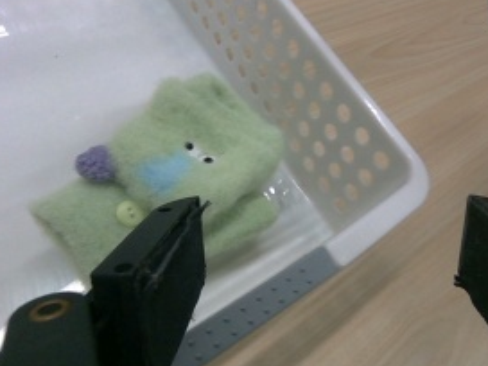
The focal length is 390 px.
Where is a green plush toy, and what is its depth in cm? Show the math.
Pixel: (198, 148)
Endpoints: (82, 270), (258, 117)
Apparent size = √((258 − 82)² + (270 − 117)²) = 233 px
True size ≈ 10.8 cm
Depth = focal length × true size ÷ apparent size = 390 × 10.8 ÷ 233 = 18.1 cm
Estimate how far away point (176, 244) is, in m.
0.074
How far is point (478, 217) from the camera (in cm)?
8.5
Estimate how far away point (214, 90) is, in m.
0.197
